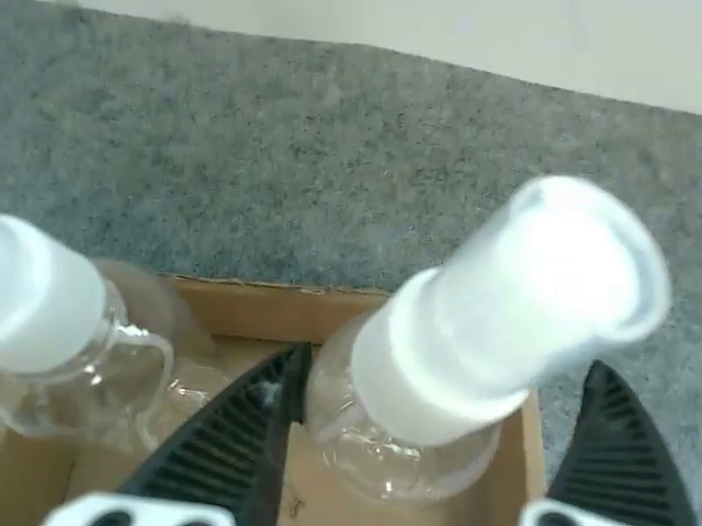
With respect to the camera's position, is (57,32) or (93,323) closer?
(93,323)

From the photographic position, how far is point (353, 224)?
0.722ft

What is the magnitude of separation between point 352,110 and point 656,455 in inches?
8.07

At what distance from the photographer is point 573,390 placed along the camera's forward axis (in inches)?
7.44

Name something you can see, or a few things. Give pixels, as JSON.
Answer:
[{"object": "capped bottle", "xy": [505, 307]}]

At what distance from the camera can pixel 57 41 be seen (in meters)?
0.267

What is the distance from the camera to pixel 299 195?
226 mm

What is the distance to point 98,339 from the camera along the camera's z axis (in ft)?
0.298

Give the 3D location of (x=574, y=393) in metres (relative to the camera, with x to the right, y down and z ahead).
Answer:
(0.080, 0.050, 0.188)

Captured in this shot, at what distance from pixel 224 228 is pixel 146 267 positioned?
0.117ft

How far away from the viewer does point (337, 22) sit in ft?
0.842

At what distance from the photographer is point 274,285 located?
16.3cm

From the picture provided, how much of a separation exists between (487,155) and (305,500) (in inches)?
6.67

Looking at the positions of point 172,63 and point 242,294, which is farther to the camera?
point 172,63

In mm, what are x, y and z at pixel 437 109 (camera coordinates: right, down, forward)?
(37, -78, 250)

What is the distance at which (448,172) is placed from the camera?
0.765ft

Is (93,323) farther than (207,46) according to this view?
No
